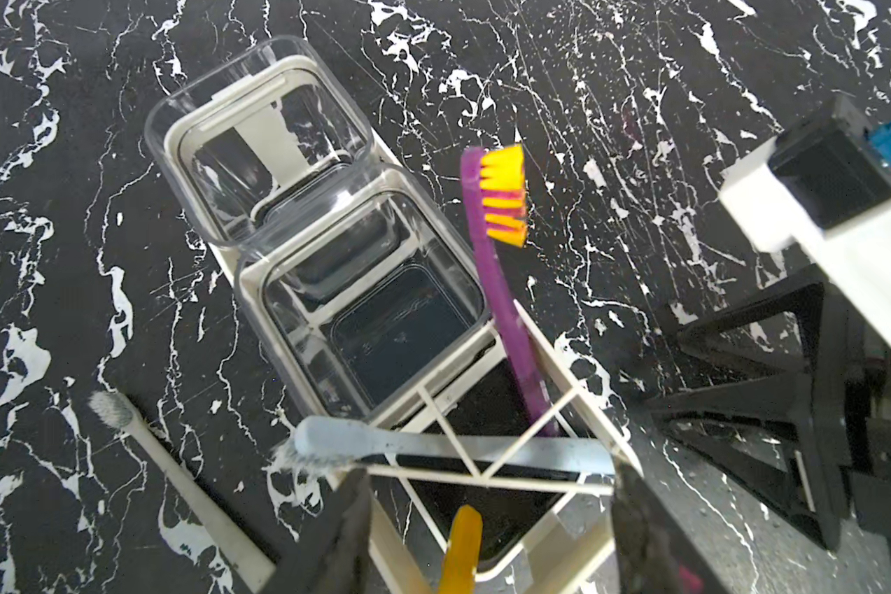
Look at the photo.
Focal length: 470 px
lateral/vertical alignment correction for the purple toothbrush at [493, 268]
=> To face the purple toothbrush at [493, 268] head-on, the hand should translate 0 millimetres to the left and 19 millimetres up.
does the gripper need to shift right to line up with the white toothbrush at [178, 478]
=> No.
